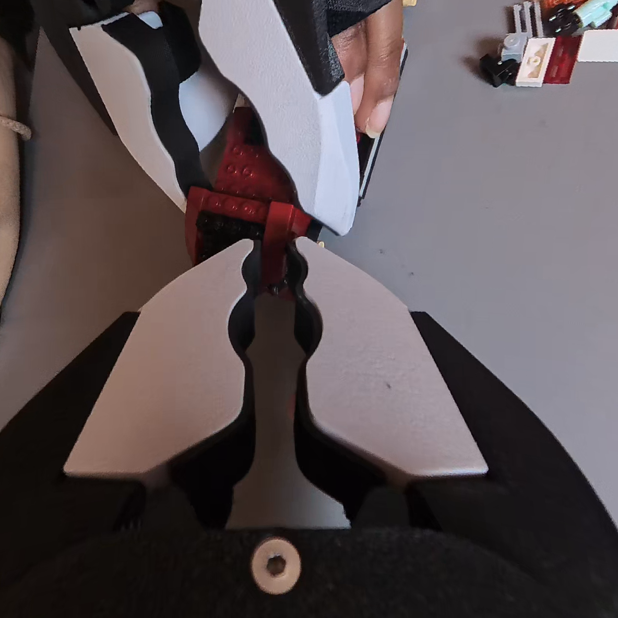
Between the point at (194, 225) and the point at (34, 261), the greater distance from the camera belongs to the point at (34, 261).
Comparing the point at (388, 158) and the point at (451, 348), the smaller distance from the camera belongs to the point at (451, 348).
The distance between the camera and the point at (428, 83) comes out to 164 millimeters.
From the camera's viewpoint, the closer of the point at (332, 77) and the point at (449, 294) is the point at (332, 77).
The Euclidean distance from the point at (428, 83) to the point at (451, 348) measures 125 millimeters.
